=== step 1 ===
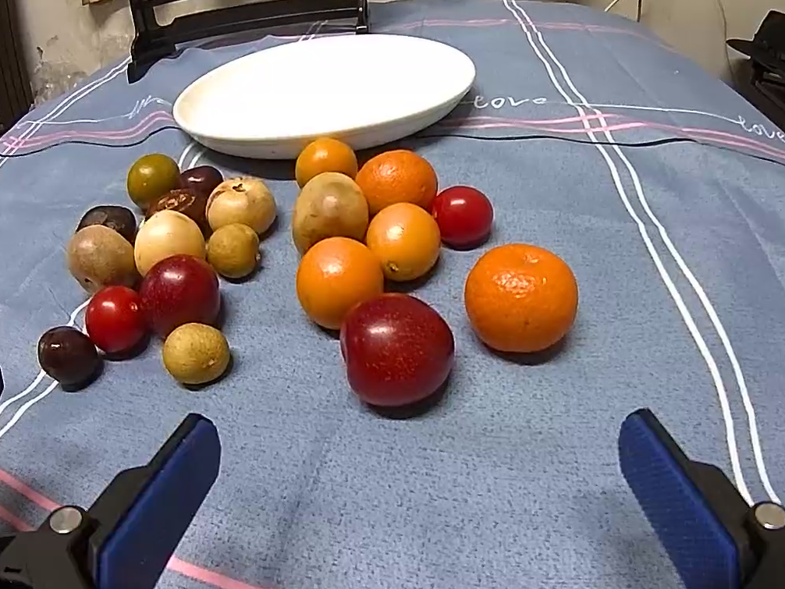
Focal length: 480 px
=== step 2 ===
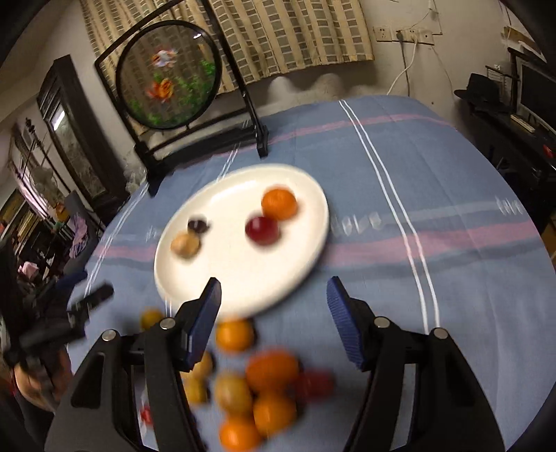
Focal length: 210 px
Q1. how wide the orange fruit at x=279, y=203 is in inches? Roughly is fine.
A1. 2

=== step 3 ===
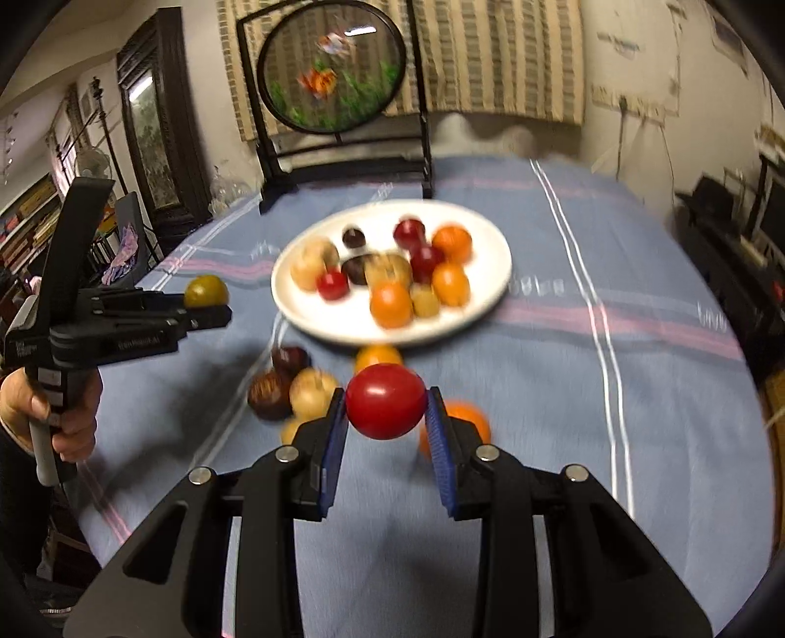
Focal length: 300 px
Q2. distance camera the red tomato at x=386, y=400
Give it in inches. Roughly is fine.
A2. 4

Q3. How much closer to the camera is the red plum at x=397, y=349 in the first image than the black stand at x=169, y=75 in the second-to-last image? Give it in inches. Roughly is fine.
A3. 8

